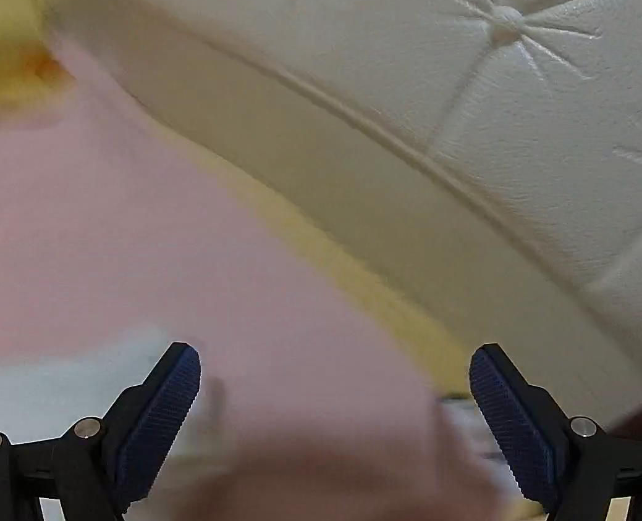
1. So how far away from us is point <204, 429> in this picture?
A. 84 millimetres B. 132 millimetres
B
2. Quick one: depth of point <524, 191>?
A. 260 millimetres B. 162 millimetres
B
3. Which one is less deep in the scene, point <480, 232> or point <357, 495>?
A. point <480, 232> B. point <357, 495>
B
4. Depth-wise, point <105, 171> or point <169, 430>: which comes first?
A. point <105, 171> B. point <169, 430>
B
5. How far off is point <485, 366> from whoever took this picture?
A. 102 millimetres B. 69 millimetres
A
